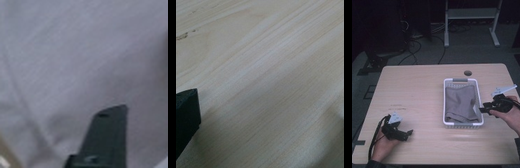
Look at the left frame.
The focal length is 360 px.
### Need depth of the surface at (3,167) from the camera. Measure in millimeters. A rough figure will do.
194 millimeters

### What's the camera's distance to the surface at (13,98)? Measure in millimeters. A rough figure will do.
193 millimeters

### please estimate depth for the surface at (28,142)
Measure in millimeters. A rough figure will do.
185 millimeters

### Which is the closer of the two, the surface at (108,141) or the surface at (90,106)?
the surface at (108,141)

